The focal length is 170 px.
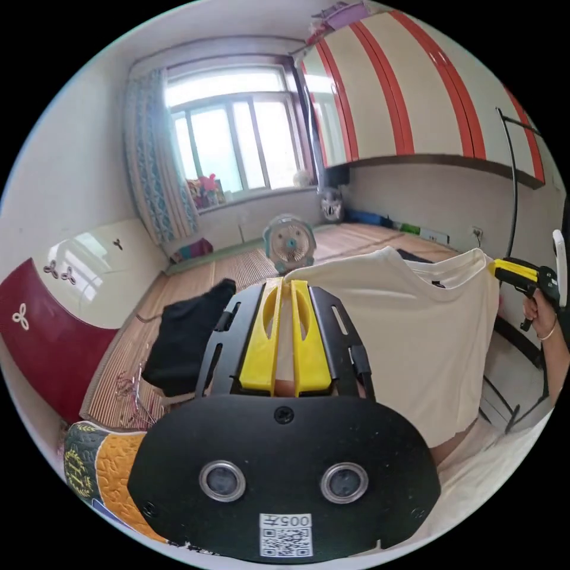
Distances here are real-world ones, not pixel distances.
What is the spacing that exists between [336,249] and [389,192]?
3.911ft

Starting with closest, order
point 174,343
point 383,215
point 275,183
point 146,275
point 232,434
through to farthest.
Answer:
1. point 232,434
2. point 174,343
3. point 146,275
4. point 383,215
5. point 275,183

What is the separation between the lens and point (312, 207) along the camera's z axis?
2305 millimetres

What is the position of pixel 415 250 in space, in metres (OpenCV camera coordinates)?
(1.090, -0.317, 1.144)

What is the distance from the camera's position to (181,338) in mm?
461

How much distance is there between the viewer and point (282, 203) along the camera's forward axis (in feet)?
7.099

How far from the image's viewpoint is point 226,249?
80.81 inches

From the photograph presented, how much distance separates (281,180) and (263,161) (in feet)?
1.352

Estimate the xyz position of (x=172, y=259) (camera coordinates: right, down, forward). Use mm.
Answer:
(-1527, -384, 1917)

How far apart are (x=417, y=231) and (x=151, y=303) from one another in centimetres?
277.3

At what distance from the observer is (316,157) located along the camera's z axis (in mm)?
1742

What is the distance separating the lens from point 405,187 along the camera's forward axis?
4.640 feet

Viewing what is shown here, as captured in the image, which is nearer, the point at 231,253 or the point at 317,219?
the point at 231,253

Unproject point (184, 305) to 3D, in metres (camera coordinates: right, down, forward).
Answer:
(-0.415, 0.069, 0.609)

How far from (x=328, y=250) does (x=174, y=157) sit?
2090 millimetres

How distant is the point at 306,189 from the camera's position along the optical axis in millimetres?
2184

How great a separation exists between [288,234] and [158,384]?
1084 millimetres

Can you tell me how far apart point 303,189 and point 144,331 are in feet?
8.118

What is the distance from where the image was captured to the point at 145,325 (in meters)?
0.936

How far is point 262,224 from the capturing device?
2.186m

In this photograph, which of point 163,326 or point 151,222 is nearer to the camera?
point 163,326

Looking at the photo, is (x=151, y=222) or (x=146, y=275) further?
(x=151, y=222)

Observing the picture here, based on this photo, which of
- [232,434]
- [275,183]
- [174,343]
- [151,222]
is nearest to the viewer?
[232,434]
